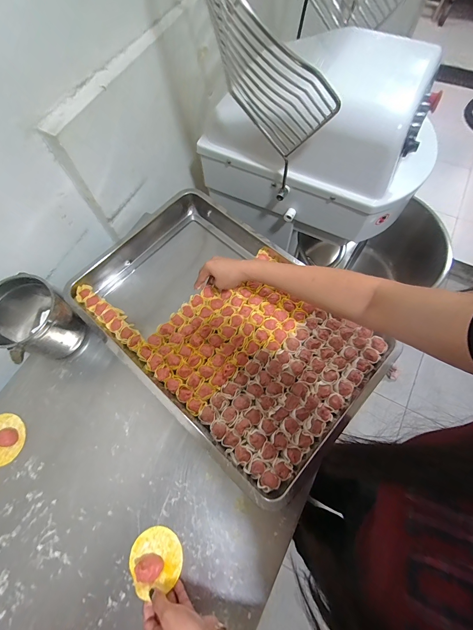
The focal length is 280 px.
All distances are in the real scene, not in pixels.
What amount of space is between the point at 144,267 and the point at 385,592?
634mm

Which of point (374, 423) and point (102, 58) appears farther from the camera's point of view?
point (374, 423)

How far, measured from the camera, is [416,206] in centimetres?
91.1

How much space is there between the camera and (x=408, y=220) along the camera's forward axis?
37.50 inches

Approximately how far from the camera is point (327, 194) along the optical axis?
62.5 cm

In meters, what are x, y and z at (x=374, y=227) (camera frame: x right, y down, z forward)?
(0.328, -0.206, 0.675)

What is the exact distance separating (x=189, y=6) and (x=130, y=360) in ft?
2.425

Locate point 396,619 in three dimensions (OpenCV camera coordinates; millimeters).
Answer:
(109, 208, 183)

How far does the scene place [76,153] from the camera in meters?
0.506

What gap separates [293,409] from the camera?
1.586 feet

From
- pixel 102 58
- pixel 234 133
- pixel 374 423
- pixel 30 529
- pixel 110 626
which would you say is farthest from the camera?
pixel 374 423

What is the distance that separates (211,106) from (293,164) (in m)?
0.363

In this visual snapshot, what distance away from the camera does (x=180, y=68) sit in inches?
25.90

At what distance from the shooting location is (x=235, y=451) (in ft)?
1.511

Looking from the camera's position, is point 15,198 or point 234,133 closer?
point 15,198

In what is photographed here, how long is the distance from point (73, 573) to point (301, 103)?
33.35 inches

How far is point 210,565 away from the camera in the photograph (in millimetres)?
422

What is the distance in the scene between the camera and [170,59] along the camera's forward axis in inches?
24.41

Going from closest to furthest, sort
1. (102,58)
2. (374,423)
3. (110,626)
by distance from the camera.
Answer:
(110,626) < (102,58) < (374,423)

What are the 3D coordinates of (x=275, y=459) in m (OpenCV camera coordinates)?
(0.065, 0.242, 0.455)

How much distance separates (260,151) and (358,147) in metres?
0.206

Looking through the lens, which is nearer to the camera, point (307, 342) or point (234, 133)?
point (307, 342)

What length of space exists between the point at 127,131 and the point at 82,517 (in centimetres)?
73.6
